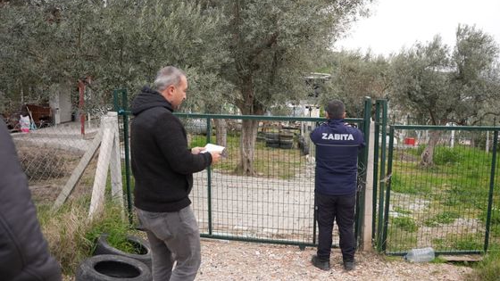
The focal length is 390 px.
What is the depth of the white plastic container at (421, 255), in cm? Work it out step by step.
Opposite edges: (404, 256), (435, 253)
True size ≈ 38.6 cm
Size in the image = √((435 - 404)² + (256 - 253)²) = 31 px
Depth = focal length × true size / size in the image = 390 × 38.6 / 31 = 485.6 cm
